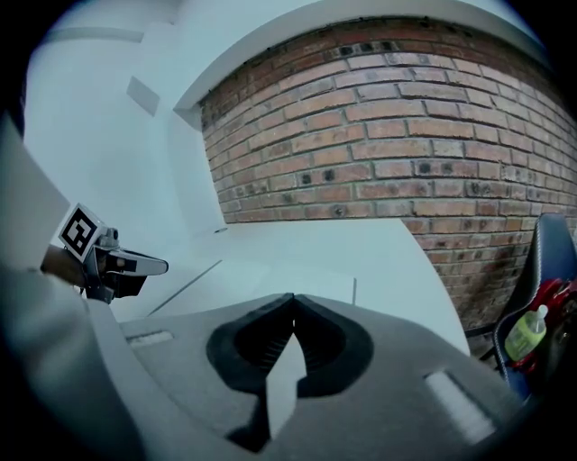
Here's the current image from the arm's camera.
**The surface at column 219, row 242 from the surface at column 371, row 126, distance?
[A] 2643 millimeters
[B] 621 millimeters
[C] 301 millimeters
[D] 1281 millimeters**
B

**Compute the depth of the surface at column 219, row 242 in camera coordinates.
[A] 103 millimeters
[B] 461 millimeters
[C] 218 millimeters
[D] 49 millimeters**
B

**How far away from the viewer does the surface at column 261, row 282 sit?
[A] 227 millimeters
[B] 418 millimeters
[C] 124 millimeters
[D] 770 millimeters**
A

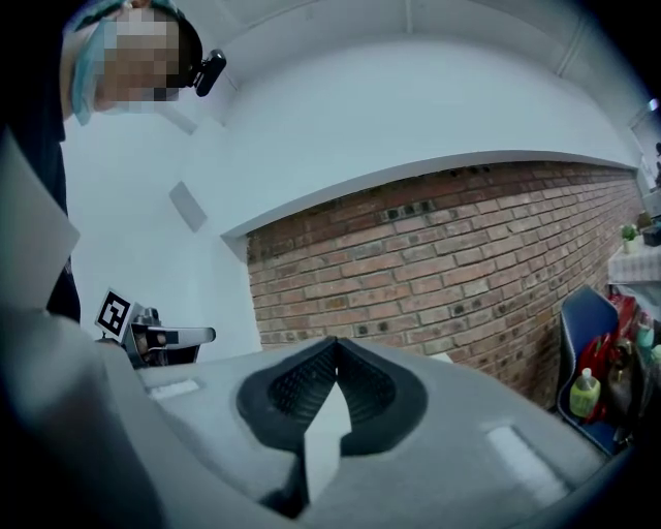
**The surface at column 314, row 177 from the surface at column 226, row 244, distance?
[A] 272 millimeters
[B] 536 millimeters
[C] 138 millimeters**
B

**Compute the depth of the surface at column 326, row 263 in camera coordinates.
[A] 440 millimeters
[B] 650 millimeters**
B

**How far away from the viewer does the surface at column 194, row 229 sit?
[A] 2520 millimeters
[B] 1542 millimeters
[C] 944 millimeters
[D] 578 millimeters**
D

